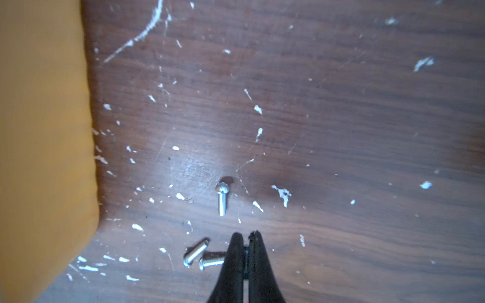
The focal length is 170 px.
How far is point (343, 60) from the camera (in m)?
0.096
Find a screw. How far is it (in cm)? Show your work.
Position in the image: (223, 187)
Endpoints: (222, 182), (222, 216)
Apparent size = 216 - 182 = 34 px
True size ≈ 2.4 cm
Depth = focal length · true size / apparent size = 170 · 2.4 / 34 = 12.0 cm
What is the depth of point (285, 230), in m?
0.129
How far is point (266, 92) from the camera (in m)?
0.102
